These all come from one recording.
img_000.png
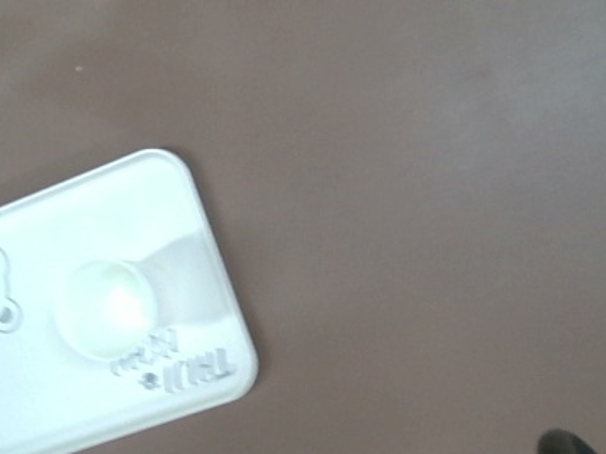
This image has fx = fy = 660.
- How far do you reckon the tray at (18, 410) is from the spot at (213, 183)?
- 10.6 inches
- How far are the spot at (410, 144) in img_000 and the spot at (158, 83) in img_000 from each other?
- 8.4 inches
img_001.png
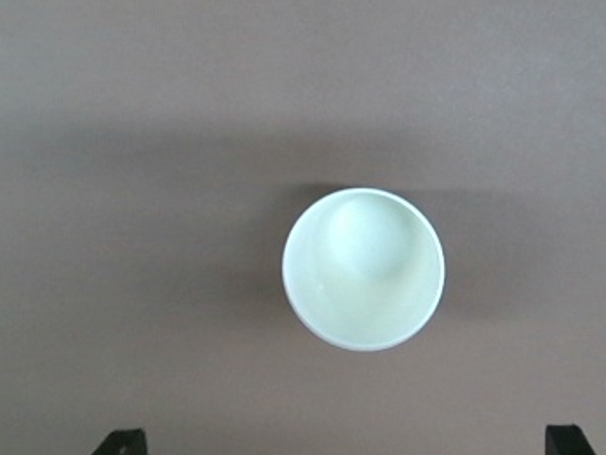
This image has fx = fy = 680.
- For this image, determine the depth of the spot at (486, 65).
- 14.4 inches
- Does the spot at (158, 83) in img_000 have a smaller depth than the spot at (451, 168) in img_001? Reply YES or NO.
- NO
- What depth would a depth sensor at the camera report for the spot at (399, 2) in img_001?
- 14.5 inches
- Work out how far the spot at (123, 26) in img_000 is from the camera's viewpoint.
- 21.9 inches
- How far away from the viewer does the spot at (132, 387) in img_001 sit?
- 17.1 inches
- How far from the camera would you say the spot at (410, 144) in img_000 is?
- 20.8 inches
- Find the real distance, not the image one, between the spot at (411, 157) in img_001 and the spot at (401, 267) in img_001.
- 2.5 inches
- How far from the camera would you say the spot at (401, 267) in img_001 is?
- 15.2 inches
